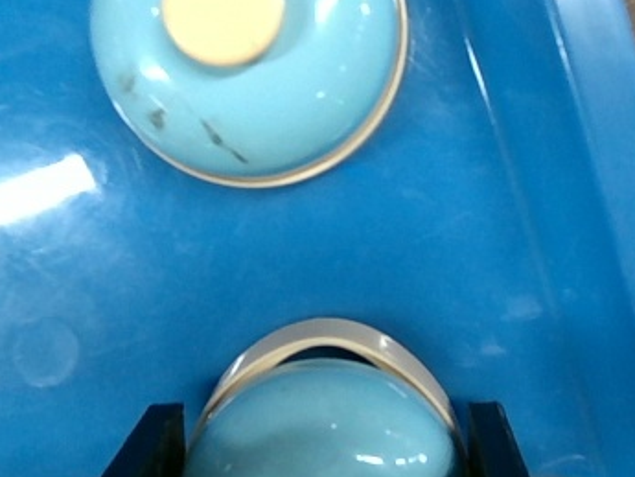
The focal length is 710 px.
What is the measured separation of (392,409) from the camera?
13.4 cm

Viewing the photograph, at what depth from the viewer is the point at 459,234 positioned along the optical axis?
6.14 inches

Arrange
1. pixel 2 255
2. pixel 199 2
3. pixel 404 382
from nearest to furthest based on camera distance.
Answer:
1. pixel 199 2
2. pixel 404 382
3. pixel 2 255

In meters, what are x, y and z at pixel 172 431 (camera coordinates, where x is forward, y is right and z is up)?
(0.151, -0.029, -0.039)

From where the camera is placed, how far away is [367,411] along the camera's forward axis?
0.437 feet

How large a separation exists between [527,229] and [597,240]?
0.025 metres

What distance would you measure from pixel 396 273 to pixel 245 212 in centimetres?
3.6

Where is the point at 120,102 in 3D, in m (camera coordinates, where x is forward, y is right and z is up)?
(0.130, -0.035, 0.025)

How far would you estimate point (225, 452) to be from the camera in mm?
136

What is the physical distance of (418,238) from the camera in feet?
0.516

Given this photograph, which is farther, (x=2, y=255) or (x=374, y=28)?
(x=2, y=255)

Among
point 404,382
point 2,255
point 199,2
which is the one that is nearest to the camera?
point 199,2

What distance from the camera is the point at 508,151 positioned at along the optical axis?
0.152 m

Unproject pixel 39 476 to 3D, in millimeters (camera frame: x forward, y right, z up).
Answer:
(174, -63, -54)

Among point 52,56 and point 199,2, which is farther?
point 52,56

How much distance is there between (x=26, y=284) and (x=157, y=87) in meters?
0.069

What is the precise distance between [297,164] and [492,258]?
5.1 centimetres

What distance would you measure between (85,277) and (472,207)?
0.088 metres

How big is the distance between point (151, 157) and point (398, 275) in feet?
0.200

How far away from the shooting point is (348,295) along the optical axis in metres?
0.161

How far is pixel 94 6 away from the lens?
0.126 metres

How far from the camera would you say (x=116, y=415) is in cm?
17.0

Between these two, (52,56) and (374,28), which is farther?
(52,56)
